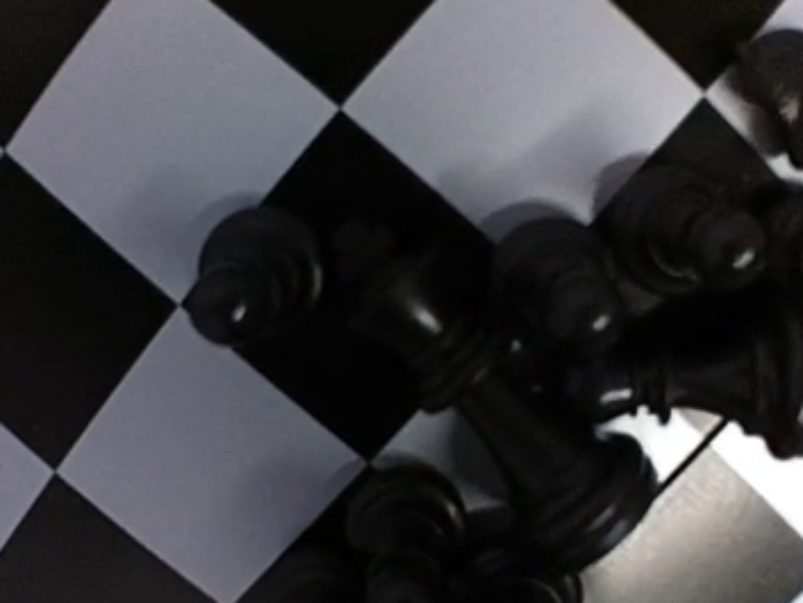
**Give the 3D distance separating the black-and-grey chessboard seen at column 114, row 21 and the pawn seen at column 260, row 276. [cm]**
4.2

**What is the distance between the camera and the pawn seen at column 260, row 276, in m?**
0.073

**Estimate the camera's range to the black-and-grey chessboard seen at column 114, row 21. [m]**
0.087

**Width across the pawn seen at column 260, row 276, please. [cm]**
1.4

